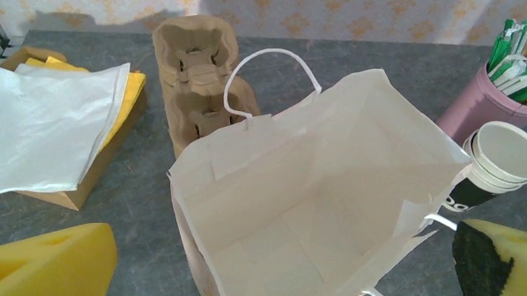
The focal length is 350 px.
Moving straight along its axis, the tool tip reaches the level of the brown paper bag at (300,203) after 32.7 centimetres.
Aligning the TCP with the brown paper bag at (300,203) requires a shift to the right.
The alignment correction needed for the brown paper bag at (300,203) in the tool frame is 2.8 centimetres right and 26.8 centimetres down.
